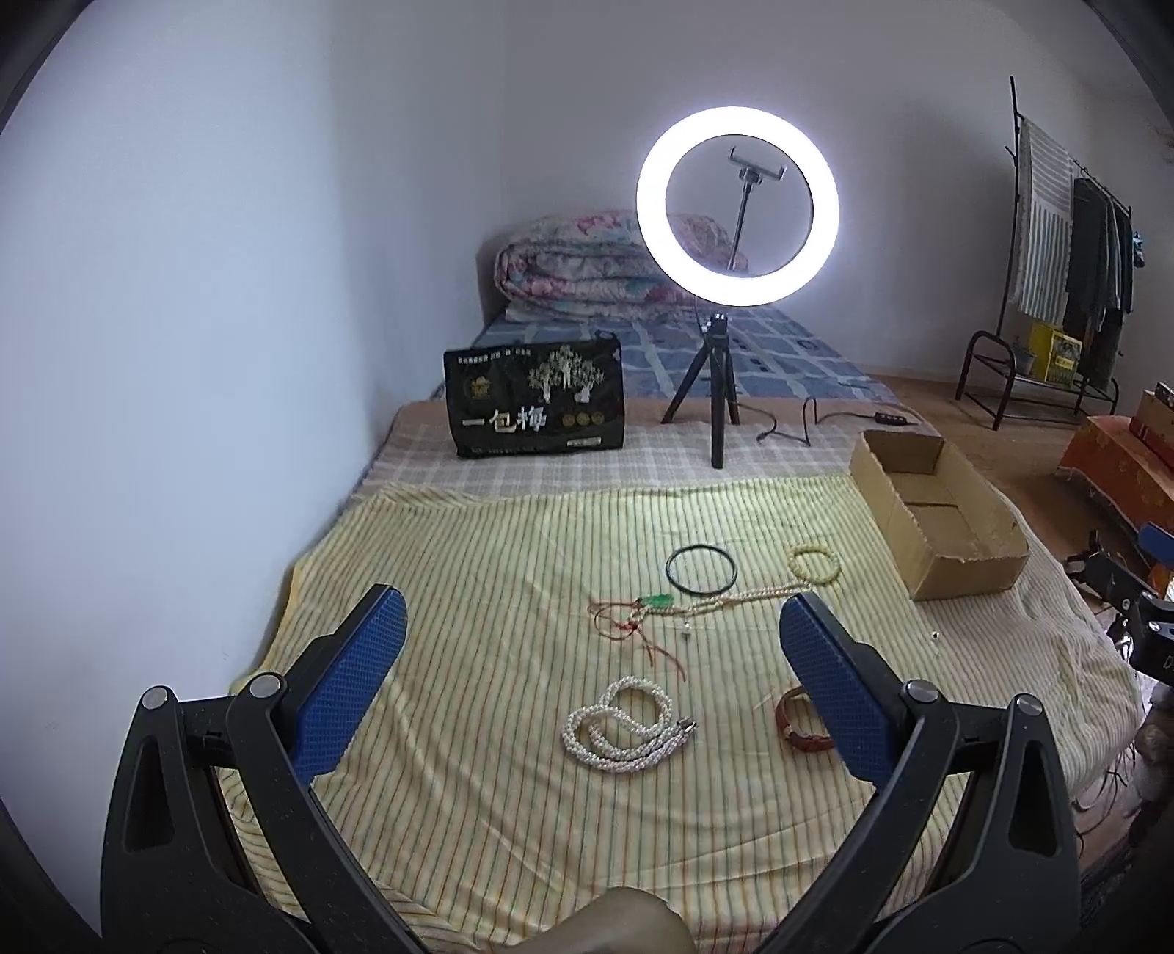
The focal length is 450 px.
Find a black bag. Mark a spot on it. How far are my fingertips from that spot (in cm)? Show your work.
Where the fingertips would meet: at (587, 581), depth: about 13.1 cm
Black bag: at (536, 404), depth: about 59.2 cm
Forward = object depth - fingertip depth = 59.2 - 13.1 = 46.1 cm
Right of the fingertips: about -6.8 cm
Down from the fingertips: about -11.3 cm
Distance = sqrt(forward^2 + right^2 + down^2) = sqrt(46.1^2 + (-6.8)^2 + (-11.3)^2) = 47.9 cm
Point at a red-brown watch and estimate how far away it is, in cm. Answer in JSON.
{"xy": [798, 723], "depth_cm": 27.8}
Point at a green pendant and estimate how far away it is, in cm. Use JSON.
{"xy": [660, 602], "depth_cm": 39.3}
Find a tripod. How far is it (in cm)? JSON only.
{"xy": [723, 382], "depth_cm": 58.7}
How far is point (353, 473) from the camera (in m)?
0.555
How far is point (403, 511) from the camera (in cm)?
49.9
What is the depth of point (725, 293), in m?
0.531
